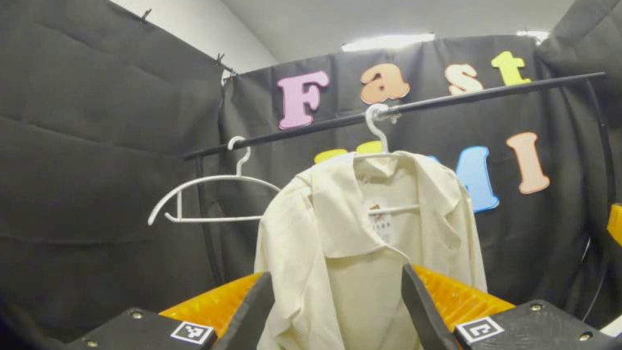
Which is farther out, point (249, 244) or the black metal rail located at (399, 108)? Point (249, 244), I'd say.
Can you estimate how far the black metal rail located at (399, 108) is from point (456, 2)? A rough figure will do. It comes to 251 cm.
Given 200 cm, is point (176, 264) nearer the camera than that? Yes.
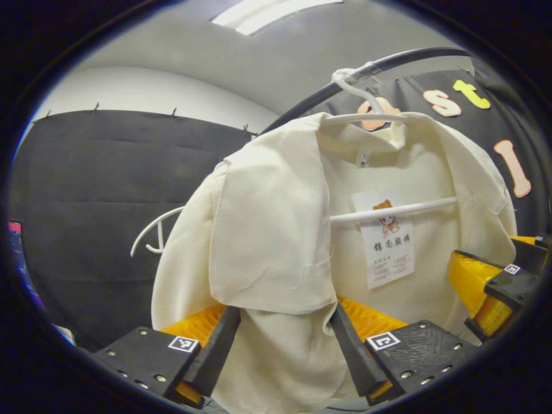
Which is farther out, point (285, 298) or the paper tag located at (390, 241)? The paper tag located at (390, 241), I'd say.
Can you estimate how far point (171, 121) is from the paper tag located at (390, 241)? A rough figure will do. It comes to 146 cm.
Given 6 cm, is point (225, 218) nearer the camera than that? No.
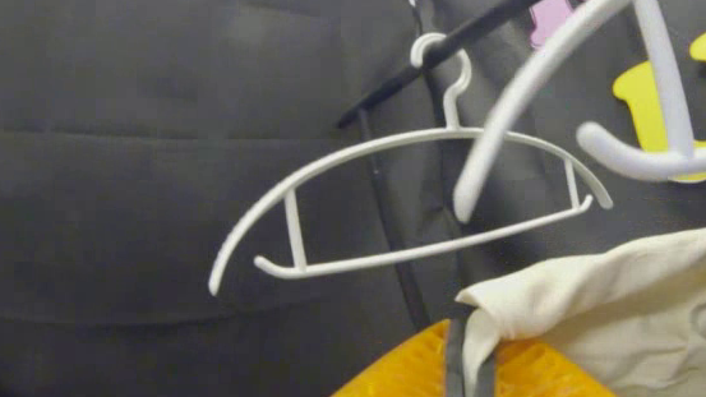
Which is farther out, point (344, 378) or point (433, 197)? Point (433, 197), I'd say.
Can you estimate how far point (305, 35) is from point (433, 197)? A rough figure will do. It comes to 62 cm.
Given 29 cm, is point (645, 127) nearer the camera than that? No.
